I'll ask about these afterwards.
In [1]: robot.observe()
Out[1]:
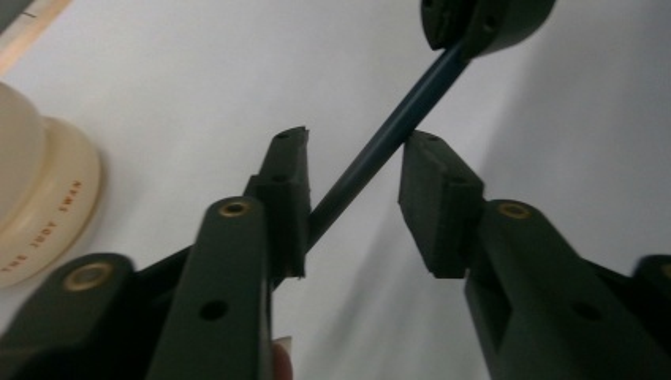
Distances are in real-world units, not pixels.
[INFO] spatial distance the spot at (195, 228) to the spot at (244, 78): 96 millimetres
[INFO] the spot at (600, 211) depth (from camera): 124 millimetres
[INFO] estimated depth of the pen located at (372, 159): 95 millimetres
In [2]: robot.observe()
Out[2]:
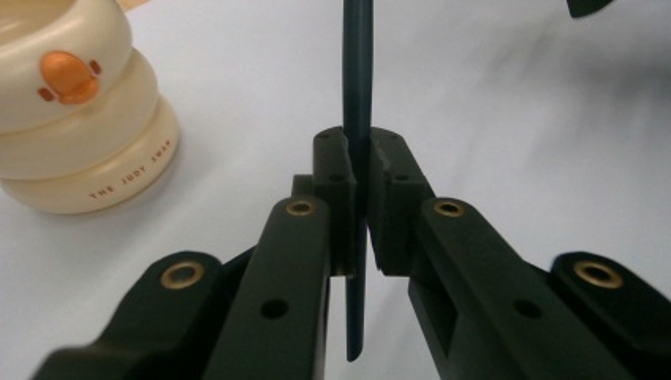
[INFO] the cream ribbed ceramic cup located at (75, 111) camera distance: 158 millimetres
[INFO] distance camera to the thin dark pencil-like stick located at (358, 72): 97 millimetres
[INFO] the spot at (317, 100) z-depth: 266 millimetres
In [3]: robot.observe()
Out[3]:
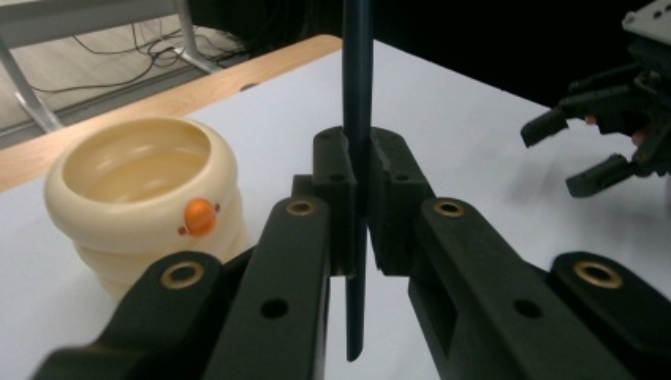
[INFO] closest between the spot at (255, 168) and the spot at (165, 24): the spot at (255, 168)
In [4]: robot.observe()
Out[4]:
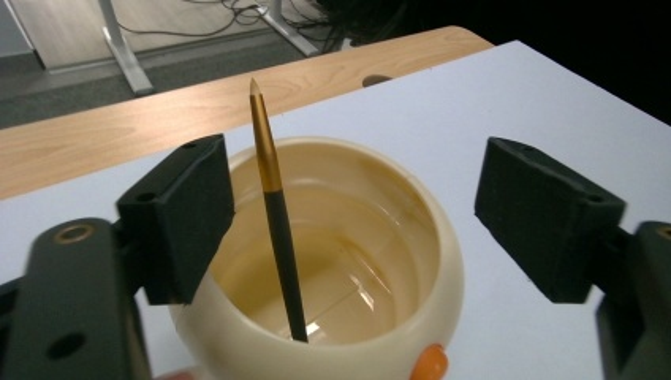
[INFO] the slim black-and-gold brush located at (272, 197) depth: 121 millimetres
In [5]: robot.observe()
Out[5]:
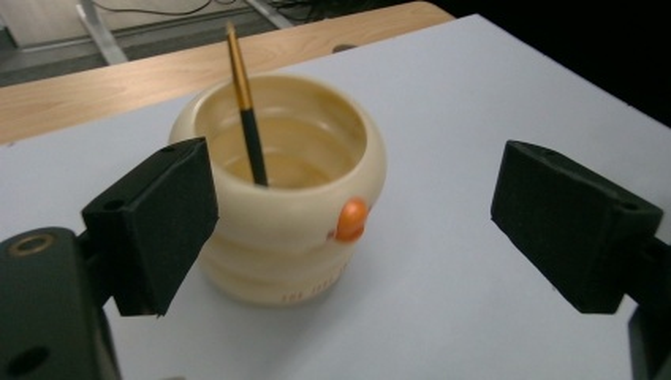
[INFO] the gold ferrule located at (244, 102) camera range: 167 millimetres
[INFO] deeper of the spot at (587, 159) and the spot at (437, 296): the spot at (587, 159)
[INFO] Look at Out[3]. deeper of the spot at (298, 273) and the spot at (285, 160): the spot at (285, 160)
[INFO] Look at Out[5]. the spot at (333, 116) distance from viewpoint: 192 millimetres
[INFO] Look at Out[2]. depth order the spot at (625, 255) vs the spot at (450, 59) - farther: the spot at (450, 59)
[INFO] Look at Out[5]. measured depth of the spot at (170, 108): 290 millimetres
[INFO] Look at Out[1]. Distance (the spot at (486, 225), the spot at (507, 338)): 24 millimetres
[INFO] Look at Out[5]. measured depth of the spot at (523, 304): 234 millimetres
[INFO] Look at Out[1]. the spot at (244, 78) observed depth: 209 millimetres
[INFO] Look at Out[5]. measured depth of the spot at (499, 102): 392 millimetres
